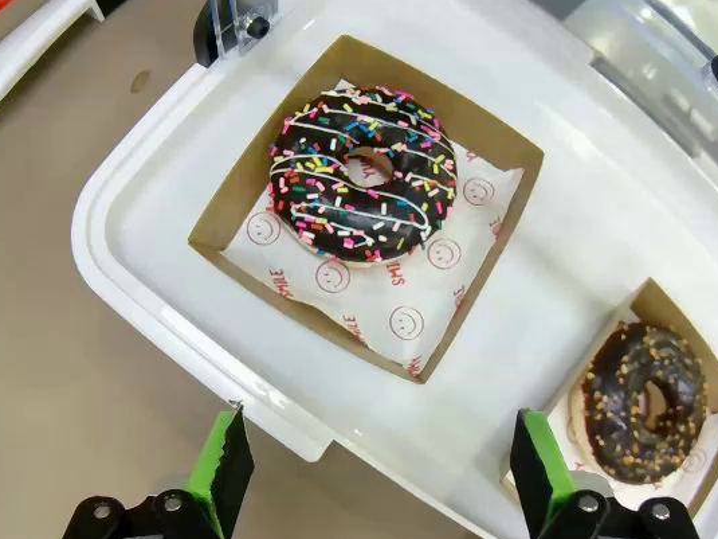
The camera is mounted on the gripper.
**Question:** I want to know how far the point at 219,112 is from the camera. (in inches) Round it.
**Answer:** About 10 inches from the camera.

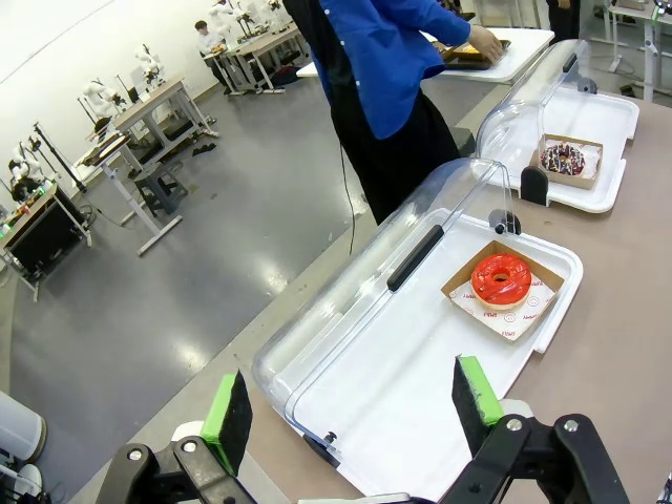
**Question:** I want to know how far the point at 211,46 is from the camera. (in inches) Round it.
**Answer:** About 183 inches from the camera.

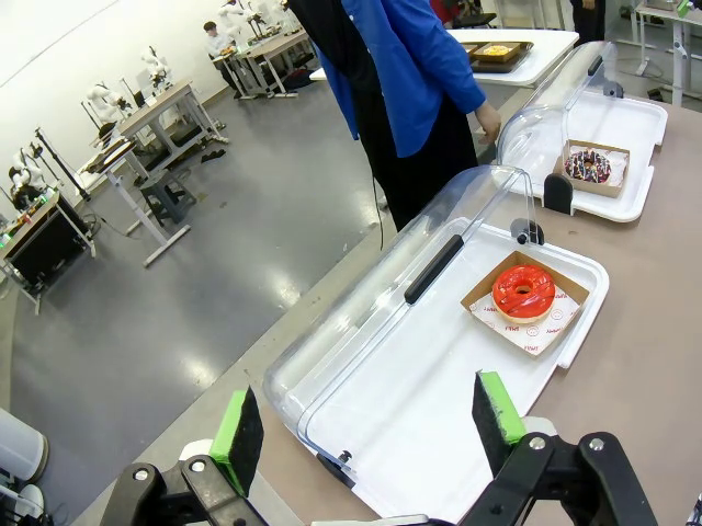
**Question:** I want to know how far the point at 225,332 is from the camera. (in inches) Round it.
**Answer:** About 82 inches from the camera.

